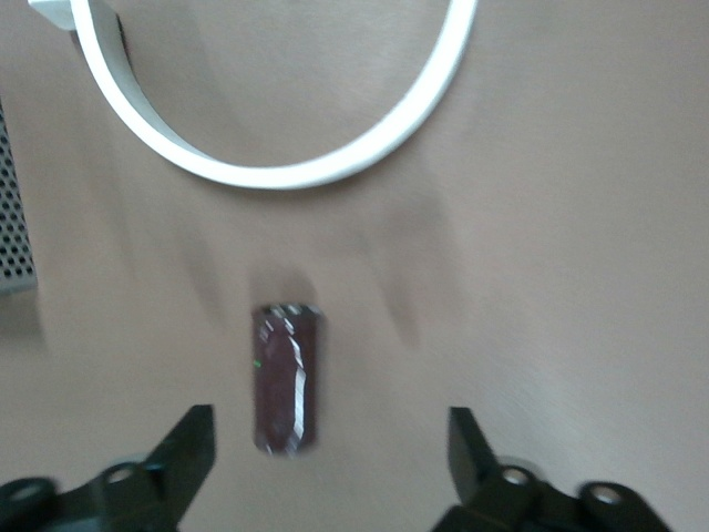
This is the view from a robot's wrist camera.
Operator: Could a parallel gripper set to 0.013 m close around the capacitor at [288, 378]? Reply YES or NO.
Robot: NO
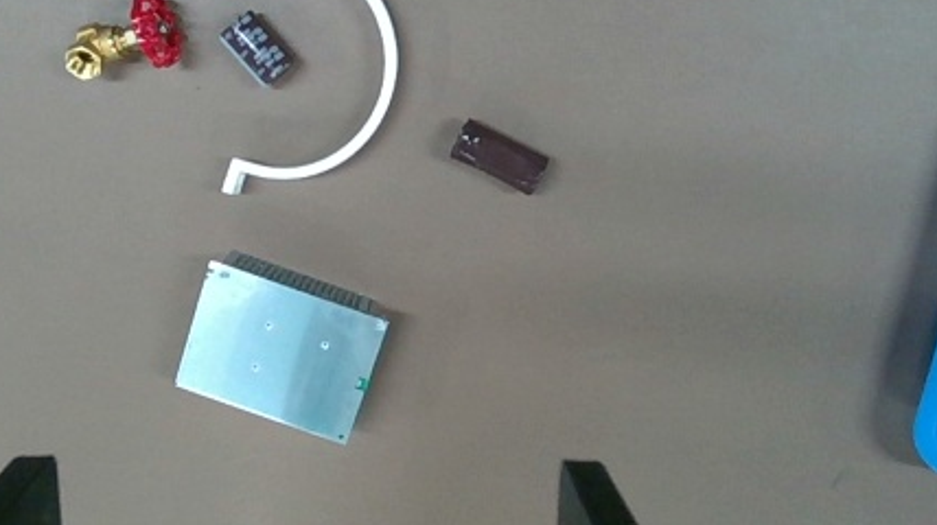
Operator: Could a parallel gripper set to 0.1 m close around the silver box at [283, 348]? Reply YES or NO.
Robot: NO
